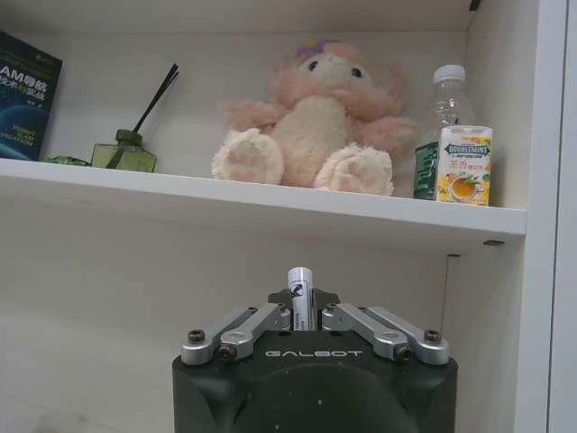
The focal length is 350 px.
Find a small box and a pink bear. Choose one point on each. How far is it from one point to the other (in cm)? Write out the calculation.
Small box: pixel (29, 71), depth ≈ 62.4 cm
Pink bear: pixel (329, 134), depth ≈ 41.4 cm
Difference in the image plane ≈ 53.5 cm
Depth difference = 62.4 - 41.4 = 21.0 cm
Total distance = √(difference in the image plane² + depth difference²) = √(53.5² + 21.0²) = 57.5 cm
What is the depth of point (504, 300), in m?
0.267
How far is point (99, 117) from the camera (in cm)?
63.7
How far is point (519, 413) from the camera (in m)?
0.227
